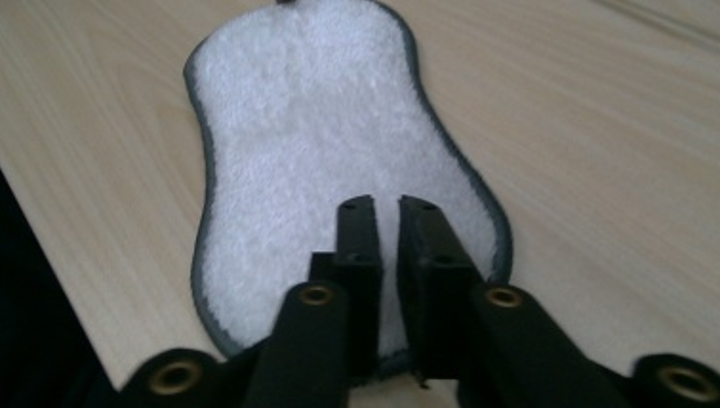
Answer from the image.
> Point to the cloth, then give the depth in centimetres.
<322, 132>, 15 centimeters
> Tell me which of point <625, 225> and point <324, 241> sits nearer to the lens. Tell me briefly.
Point <324, 241>, by the look of it.
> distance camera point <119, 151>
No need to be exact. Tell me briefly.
Estimated at 17 centimeters.
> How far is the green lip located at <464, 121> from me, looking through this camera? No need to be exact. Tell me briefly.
I can't find the green lip in this picture.
